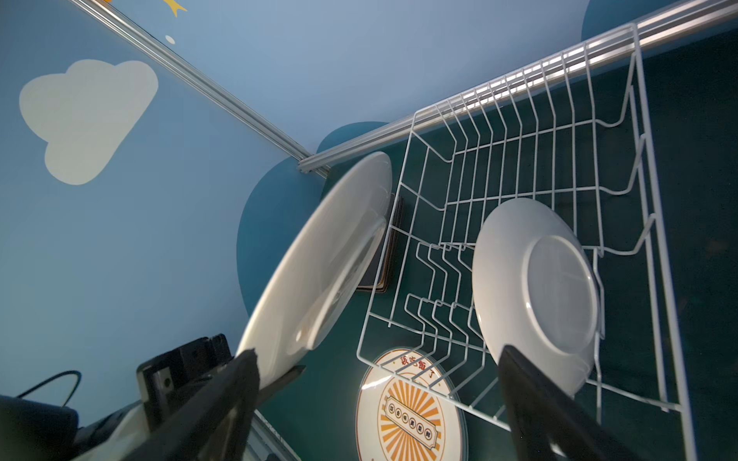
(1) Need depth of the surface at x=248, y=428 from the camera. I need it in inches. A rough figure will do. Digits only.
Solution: 4
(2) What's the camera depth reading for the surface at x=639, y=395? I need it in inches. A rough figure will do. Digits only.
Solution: 11
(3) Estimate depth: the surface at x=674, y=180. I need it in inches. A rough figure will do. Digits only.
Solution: 12
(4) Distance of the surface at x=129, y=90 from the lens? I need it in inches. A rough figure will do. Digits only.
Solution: 24
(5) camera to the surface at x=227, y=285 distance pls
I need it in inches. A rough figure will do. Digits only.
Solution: 30
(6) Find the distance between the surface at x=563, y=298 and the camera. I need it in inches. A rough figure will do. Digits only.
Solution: 10
